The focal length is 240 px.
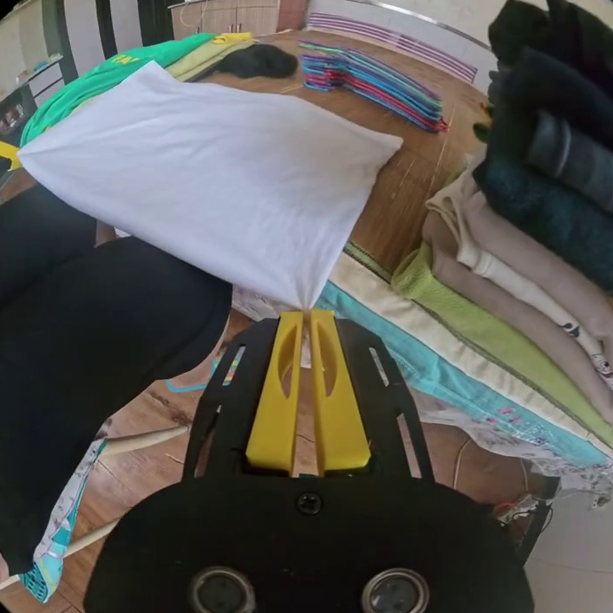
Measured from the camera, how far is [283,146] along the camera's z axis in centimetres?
31.2

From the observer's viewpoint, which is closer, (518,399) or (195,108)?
(518,399)

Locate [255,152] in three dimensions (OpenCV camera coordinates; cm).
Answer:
(-7.1, -21.4, 29.7)

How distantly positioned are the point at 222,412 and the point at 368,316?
222mm

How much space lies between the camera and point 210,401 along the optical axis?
73 mm

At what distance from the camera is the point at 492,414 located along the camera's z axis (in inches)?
11.34

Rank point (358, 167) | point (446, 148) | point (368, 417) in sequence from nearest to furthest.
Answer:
point (368, 417) → point (358, 167) → point (446, 148)

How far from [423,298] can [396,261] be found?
0.205ft

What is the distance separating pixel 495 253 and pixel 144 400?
99.0 cm

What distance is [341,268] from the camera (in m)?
0.265

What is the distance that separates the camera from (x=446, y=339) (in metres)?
0.269

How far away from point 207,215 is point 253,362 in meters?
0.214

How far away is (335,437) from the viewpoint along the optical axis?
0.064m

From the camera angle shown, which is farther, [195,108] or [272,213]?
[195,108]

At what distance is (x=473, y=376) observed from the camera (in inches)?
10.54

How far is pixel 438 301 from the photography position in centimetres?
23.8

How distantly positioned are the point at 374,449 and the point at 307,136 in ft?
1.358

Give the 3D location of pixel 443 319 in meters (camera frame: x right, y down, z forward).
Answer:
(0.160, 0.014, 0.258)

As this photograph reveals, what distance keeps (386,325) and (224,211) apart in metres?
0.219

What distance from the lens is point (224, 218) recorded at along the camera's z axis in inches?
9.57

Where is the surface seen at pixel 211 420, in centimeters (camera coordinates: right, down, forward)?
(-3.0, 3.5, 6.8)

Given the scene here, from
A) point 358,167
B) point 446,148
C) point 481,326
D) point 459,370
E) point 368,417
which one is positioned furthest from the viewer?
point 446,148

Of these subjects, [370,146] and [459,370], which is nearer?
[459,370]
